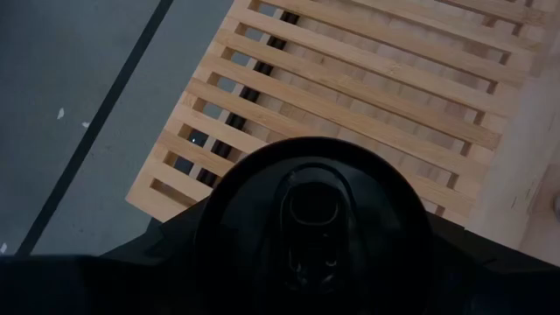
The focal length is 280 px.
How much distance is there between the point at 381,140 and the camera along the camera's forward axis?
0.223 metres

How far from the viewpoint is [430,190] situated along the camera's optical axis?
21.1cm

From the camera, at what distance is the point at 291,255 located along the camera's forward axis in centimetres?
7.0

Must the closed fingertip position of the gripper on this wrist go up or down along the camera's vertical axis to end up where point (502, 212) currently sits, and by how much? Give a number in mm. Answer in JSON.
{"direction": "down", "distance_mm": 46}

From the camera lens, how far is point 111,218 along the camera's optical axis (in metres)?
1.306

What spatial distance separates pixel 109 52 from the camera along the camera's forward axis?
4.829 feet

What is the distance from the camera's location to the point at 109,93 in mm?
1426

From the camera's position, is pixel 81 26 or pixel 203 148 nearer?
pixel 203 148

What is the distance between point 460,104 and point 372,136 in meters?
0.073

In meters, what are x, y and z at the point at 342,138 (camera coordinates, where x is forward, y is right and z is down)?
(0.228, 0.049, -0.017)

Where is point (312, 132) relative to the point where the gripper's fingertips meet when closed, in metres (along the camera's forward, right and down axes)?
(0.121, 0.015, -0.042)

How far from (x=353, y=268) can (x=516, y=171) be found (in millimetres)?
402

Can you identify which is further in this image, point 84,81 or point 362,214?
point 84,81

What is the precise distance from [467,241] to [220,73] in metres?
0.232

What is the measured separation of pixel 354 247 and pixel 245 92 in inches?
8.04

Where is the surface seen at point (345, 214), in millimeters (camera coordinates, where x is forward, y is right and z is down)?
(72, 16, 14)

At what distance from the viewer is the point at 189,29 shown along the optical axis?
56.12 inches

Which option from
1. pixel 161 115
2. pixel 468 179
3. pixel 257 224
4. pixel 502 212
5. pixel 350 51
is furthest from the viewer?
pixel 161 115

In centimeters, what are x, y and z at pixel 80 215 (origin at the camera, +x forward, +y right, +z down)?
(133.2, -95.4, 26.3)

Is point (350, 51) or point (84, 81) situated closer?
point (350, 51)

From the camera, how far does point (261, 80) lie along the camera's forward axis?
0.807 feet

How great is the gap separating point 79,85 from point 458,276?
182.8 cm

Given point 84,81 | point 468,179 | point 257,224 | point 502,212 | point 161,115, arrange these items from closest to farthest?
point 257,224 < point 468,179 < point 502,212 < point 161,115 < point 84,81

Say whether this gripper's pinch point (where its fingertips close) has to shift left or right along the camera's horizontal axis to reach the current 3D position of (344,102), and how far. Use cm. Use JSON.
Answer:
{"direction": "right", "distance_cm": 4.2}

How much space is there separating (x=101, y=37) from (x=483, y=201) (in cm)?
181.7

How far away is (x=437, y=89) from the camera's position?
22.5cm

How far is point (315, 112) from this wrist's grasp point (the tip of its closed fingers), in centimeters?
13.9
